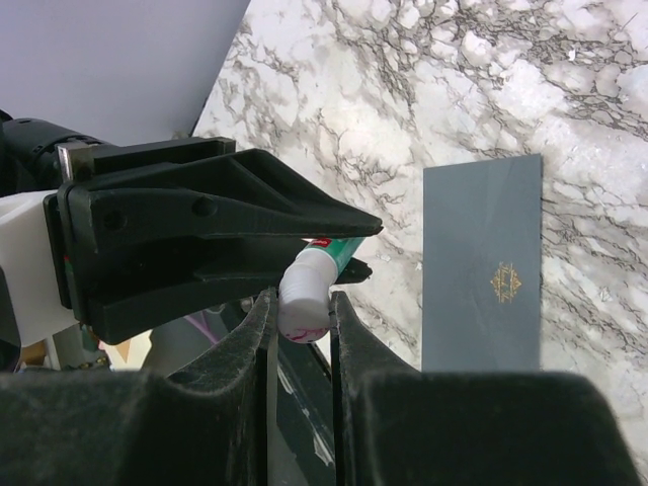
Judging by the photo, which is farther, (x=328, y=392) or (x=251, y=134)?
(x=251, y=134)

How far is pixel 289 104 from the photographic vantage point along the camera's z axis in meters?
0.545

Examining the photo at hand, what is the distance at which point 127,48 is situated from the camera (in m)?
0.607

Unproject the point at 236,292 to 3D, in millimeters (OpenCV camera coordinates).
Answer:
(-41, 21, 181)

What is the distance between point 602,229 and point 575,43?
0.152 m

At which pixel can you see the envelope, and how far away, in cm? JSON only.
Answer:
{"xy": [482, 238], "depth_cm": 36.4}

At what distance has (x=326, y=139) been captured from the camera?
1.632ft

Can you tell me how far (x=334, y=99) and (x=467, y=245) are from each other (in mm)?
246

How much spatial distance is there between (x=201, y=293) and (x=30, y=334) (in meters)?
0.066

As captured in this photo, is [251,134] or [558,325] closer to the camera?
[558,325]

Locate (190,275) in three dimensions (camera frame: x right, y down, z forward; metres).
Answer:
(-0.060, 0.013, 0.173)

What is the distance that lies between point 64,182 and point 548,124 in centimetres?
34.7

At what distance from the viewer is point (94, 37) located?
57.6cm

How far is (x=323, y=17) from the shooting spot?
19.79 inches

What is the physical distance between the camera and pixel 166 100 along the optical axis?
70.2 cm

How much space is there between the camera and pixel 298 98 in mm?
532

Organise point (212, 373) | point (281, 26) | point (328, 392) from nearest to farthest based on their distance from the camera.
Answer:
point (212, 373), point (328, 392), point (281, 26)

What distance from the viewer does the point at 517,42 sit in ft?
1.133
